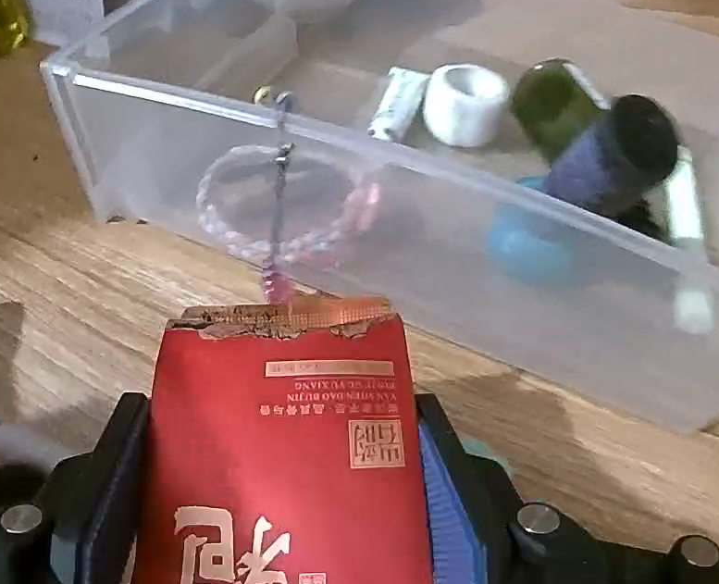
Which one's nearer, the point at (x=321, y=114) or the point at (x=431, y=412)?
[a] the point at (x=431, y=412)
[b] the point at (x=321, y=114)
a
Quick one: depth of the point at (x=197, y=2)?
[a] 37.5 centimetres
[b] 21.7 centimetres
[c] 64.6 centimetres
b
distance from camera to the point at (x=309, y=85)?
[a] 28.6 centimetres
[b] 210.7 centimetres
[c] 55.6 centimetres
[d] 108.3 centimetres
a
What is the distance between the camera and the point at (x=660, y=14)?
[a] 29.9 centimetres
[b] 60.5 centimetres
a
